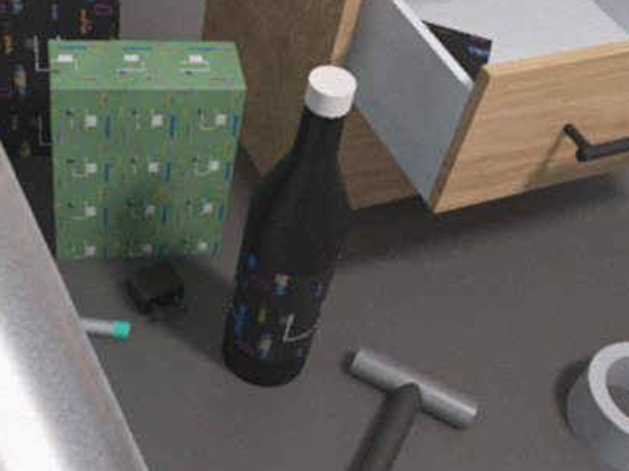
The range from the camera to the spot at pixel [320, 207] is 63.8 cm.
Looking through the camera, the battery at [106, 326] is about 77.6 cm away.
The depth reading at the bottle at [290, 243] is 64.7 cm.
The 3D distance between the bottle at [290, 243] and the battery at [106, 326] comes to 22.0 cm.
